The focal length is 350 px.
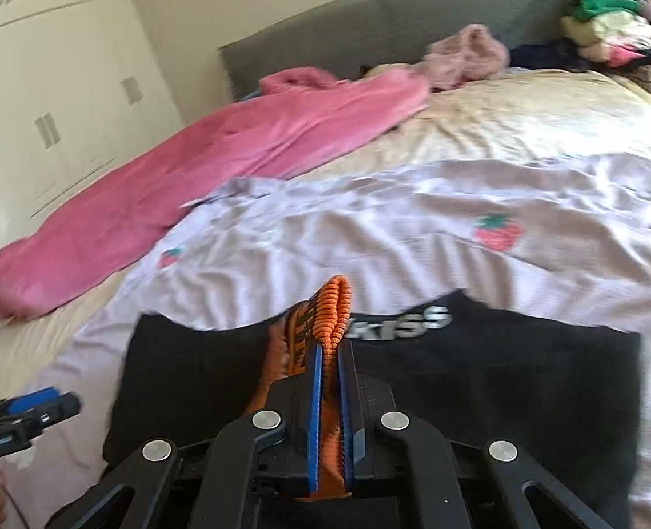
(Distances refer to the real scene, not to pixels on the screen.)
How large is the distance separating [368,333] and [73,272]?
83.2cm

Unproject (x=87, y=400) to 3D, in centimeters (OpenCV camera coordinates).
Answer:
(-29.7, 16.9, 34.0)

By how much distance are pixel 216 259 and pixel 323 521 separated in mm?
423

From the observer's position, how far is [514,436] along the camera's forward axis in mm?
168

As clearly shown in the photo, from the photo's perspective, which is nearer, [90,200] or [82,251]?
[82,251]

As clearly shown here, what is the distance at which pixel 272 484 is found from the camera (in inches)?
2.51

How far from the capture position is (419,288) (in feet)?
1.061

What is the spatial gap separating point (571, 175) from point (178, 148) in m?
1.169

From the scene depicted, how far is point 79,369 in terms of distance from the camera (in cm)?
40.2

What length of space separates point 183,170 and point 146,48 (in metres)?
2.311

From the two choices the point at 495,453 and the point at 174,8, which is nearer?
the point at 495,453

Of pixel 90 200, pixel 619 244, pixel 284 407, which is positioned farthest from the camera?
pixel 90 200

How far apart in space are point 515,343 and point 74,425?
463 mm

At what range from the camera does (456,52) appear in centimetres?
121.9

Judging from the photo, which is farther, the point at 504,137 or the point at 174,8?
the point at 174,8

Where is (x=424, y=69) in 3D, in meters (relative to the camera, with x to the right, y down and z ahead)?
(0.420, -0.828, 1.280)

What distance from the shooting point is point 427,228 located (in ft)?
1.280

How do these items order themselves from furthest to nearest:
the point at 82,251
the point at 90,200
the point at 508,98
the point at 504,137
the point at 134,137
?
the point at 134,137
the point at 90,200
the point at 508,98
the point at 82,251
the point at 504,137

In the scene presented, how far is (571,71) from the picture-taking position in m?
0.994

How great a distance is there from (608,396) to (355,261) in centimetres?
28.7

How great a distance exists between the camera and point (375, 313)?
316 mm

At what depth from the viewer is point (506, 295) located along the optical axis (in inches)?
10.56

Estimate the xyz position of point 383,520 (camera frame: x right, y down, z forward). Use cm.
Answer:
(3.1, 13.8, 15.0)
